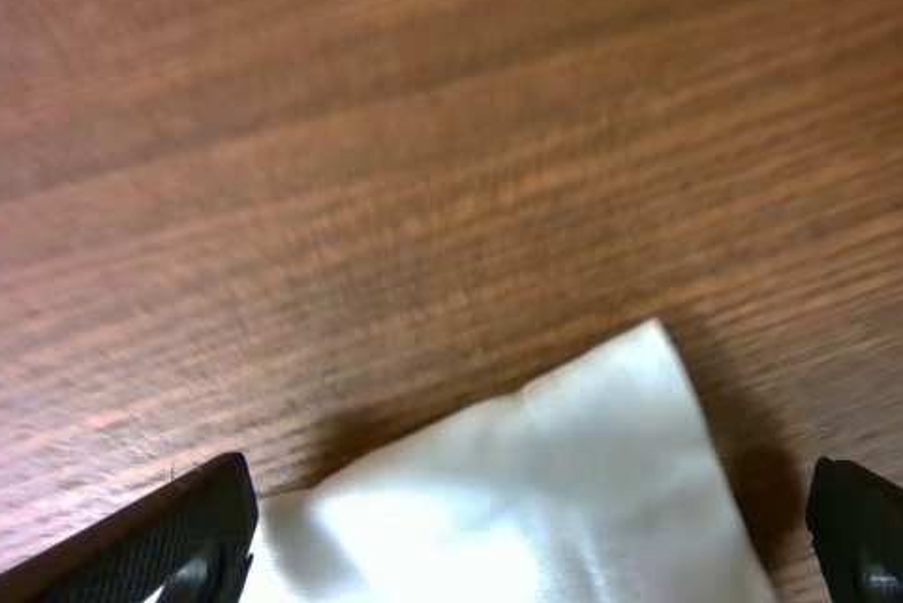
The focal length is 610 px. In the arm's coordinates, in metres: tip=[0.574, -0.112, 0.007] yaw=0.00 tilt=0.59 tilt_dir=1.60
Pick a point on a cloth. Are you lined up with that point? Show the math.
Cloth: pixel (547, 500)
Going straight down, the gripper lands at: (544, 473)
Gap right in the image ≈ 0.001 m
Gap up in the image ≈ -0.005 m
Image right, in the arm's axes = (cos(yaw), sin(yaw)) = (cos(0.00), sin(0.00)) = (1.000, 0.000)
Image up, in the arm's axes = (-sin(yaw), cos(yaw)) = (0.000, 1.000)
Move = gap right × image right + gap up × image up = 0.001 × (1.000, 0.000) + (-0.005) × (0.000, 1.000) = (0.001, -0.005) m
New position = tip + move = (0.574, -0.112) + (0.001, -0.005) = (0.575, -0.117) m
Length of the move = √(0.001² + (-0.005)²) = 0.005 m
Lined up (within 0.02 m)? 0.005 < 0.02, so yes
